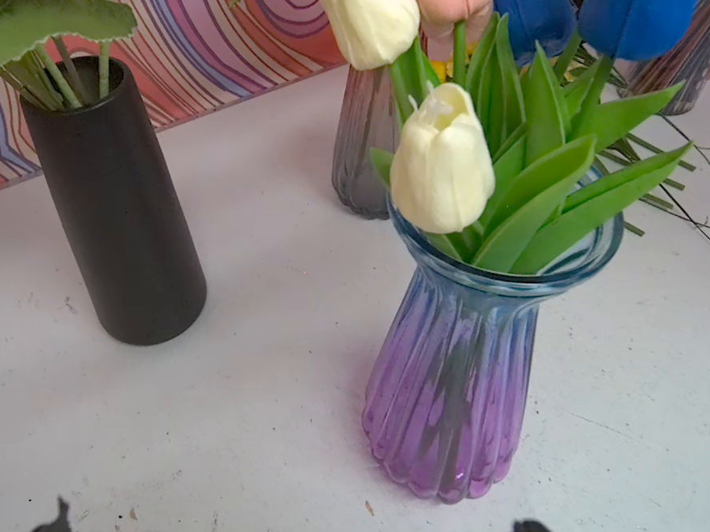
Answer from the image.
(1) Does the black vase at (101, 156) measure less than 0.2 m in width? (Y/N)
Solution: Y
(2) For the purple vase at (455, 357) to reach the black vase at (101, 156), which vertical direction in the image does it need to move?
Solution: Up
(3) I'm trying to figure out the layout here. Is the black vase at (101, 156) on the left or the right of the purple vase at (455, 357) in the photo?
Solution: Left
